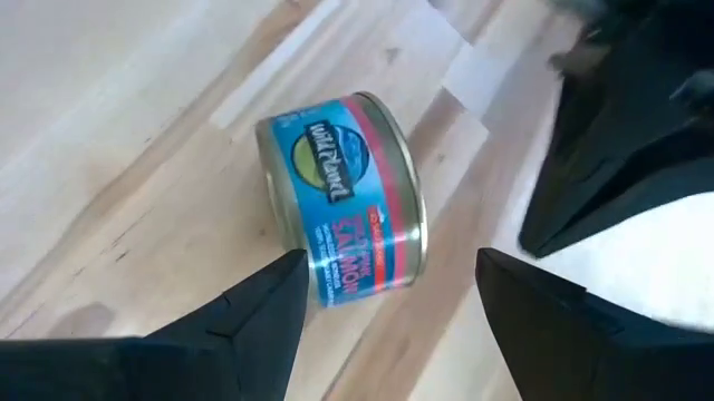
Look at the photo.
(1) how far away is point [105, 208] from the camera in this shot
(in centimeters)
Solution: 16.0 centimeters
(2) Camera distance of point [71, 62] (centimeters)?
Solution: 16.1 centimeters
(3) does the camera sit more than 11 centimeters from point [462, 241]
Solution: yes
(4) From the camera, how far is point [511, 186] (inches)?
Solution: 9.5 inches
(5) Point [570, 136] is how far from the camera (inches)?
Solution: 5.1 inches
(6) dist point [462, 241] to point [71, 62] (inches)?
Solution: 8.7 inches
